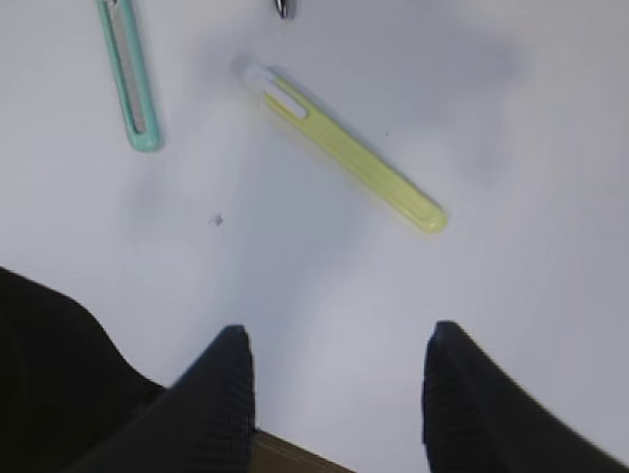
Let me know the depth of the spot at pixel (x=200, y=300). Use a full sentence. The distance from the camera to the spot at pixel (x=200, y=300) is 331 mm.
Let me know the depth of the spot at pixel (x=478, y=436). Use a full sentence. The distance from the camera to the spot at pixel (x=478, y=436) is 83 mm.
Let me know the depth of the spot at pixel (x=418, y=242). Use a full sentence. The distance from the camera to the spot at pixel (x=418, y=242) is 319 mm.
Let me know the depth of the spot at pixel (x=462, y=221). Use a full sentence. The distance from the camera to the spot at pixel (x=462, y=221) is 316 mm.
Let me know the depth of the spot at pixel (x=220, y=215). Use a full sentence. The distance from the camera to the spot at pixel (x=220, y=215) is 325 mm.
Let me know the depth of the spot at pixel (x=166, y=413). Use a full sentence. The distance from the camera to the spot at pixel (x=166, y=413) is 86 mm.
